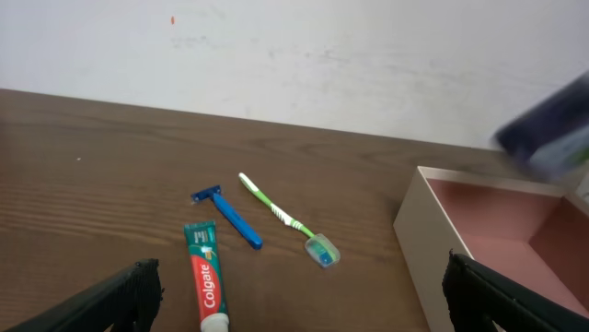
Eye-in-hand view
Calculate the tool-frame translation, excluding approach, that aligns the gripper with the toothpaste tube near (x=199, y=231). It's 104 mm left and 131 mm down.
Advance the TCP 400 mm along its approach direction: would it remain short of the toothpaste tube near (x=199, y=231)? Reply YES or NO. NO
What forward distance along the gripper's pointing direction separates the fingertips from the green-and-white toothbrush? 177 mm.
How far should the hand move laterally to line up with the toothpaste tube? My estimate is 104 mm left.
